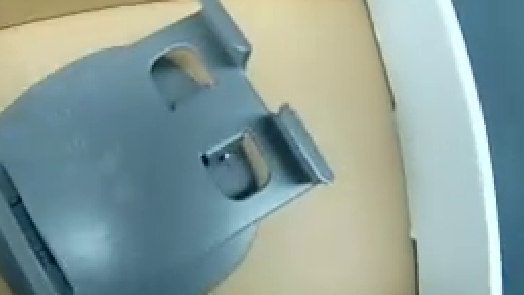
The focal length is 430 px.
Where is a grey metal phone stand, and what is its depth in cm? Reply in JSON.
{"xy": [126, 180], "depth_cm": 12.0}
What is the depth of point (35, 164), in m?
0.118
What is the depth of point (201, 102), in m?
0.119
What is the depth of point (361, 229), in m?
0.134
